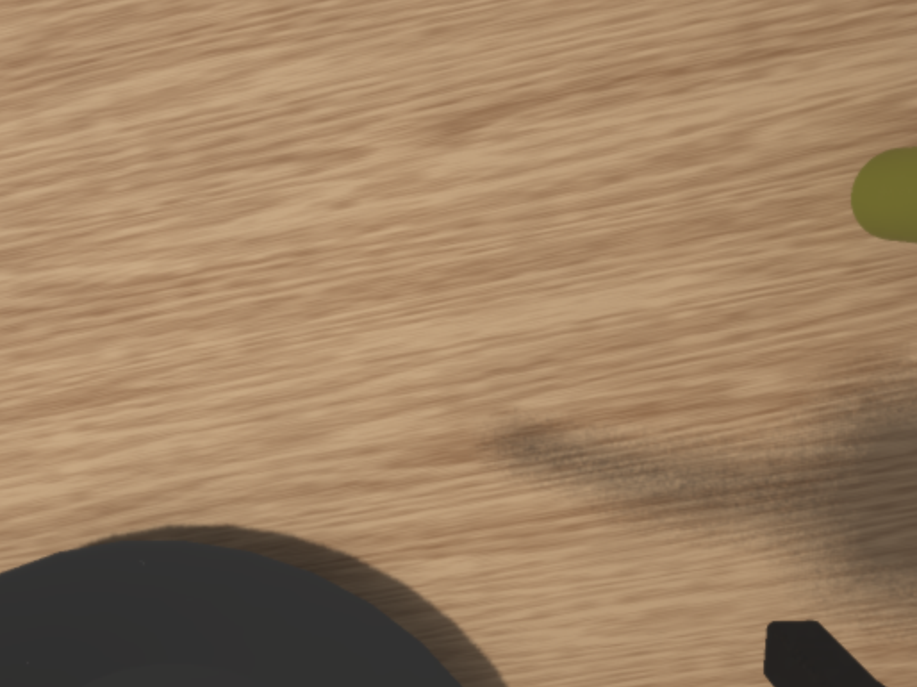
Work out whether, in its camera frame, the gripper shifts up or down to point straight at point (883, 234).
Answer: Up
Going 8.8 centimetres along the direction the fingers point: short of point (9, 670) still?
Answer: Yes
Shift the hand to face point (9, 670): how much over and up or down (centimeters)?
Answer: Left by 11.2 centimetres, down by 9.1 centimetres
Under 7.4 centimetres from my fingertips to point (614, 527)?
Answer: No
